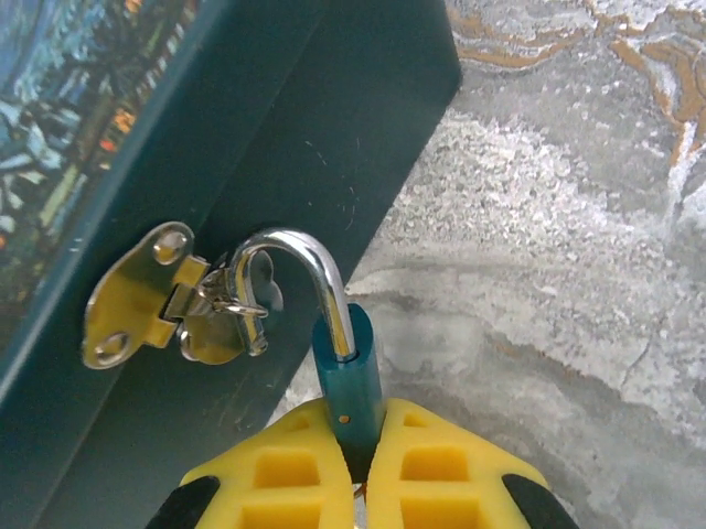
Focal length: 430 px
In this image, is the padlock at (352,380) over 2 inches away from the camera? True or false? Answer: True.
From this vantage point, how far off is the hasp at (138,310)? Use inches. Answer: 2.3
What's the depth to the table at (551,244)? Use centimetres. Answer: 10.1
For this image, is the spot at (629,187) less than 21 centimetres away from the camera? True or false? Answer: True.
